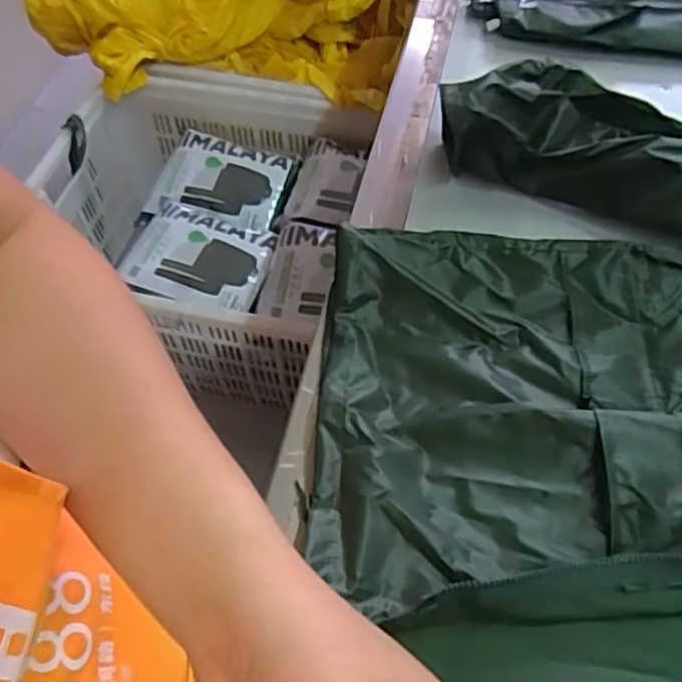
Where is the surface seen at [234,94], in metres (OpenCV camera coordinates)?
(-0.216, -0.499, 1.392)

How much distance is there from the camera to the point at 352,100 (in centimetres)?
137.7

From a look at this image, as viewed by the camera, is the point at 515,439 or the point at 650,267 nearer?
the point at 515,439

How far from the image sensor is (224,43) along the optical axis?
141.2 cm

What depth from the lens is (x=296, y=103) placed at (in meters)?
1.37

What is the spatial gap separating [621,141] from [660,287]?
0.12 meters

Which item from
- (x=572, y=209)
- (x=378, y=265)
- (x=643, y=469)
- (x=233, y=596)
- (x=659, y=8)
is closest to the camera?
(x=233, y=596)

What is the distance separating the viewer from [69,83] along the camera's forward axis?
141.4 centimetres

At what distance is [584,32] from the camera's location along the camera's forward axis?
746 millimetres

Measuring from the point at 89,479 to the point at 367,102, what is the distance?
4.002 feet

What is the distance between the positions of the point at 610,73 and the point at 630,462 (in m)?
0.48

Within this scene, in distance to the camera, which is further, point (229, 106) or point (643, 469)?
point (229, 106)

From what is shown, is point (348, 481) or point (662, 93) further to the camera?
point (662, 93)

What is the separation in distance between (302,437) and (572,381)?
202 mm

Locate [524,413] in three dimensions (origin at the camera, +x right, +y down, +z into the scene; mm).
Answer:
(127, 50, 475)

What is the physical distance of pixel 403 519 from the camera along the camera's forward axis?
0.44 m

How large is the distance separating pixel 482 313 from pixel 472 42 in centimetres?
40.4

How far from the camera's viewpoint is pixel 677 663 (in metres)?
0.40

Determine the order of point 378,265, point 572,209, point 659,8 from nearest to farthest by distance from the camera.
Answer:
point 378,265, point 572,209, point 659,8

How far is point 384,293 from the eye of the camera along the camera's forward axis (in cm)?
53.9

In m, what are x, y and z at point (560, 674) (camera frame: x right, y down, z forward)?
(0.127, 0.193, 0.398)

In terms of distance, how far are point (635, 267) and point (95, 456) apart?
0.45 metres

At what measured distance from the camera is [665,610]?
1.349 ft
